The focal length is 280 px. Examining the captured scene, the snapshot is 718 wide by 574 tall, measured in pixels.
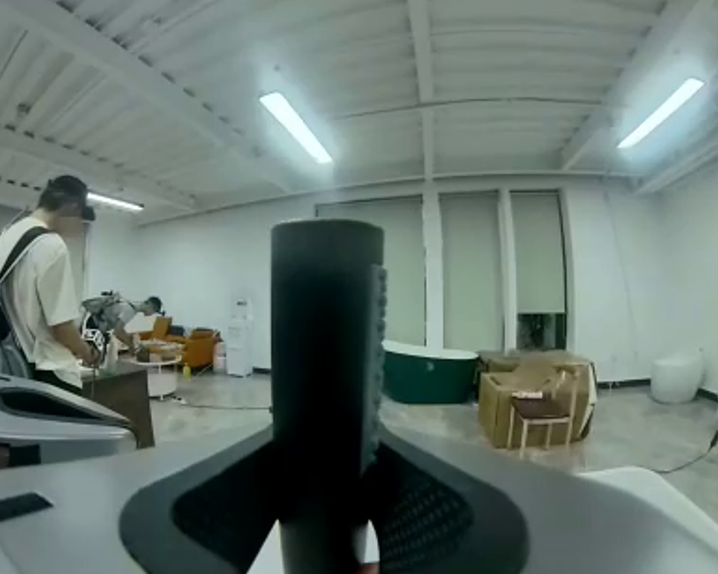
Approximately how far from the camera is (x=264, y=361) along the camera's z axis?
4.160 meters

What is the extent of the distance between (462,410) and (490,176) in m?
2.934

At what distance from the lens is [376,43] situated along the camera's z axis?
1653 millimetres

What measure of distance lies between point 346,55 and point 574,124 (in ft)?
8.042

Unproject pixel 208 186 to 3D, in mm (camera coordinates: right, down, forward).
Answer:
(-2372, -1621, 3981)

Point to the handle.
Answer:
(328,374)

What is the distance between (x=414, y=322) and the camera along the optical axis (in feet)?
12.405

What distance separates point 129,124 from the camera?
2118mm

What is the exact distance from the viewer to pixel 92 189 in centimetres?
311.0

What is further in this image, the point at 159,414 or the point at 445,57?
the point at 159,414

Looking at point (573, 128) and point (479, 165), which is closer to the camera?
point (573, 128)

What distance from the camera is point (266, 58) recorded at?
1.698 meters

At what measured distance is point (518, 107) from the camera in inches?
89.32

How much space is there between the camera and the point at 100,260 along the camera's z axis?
429.0 centimetres

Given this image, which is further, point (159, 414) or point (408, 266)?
point (408, 266)

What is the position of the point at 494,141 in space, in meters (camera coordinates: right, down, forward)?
(1.581, -1.669, 2.917)

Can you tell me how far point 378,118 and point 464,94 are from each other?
851mm

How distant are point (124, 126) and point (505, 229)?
4588 mm
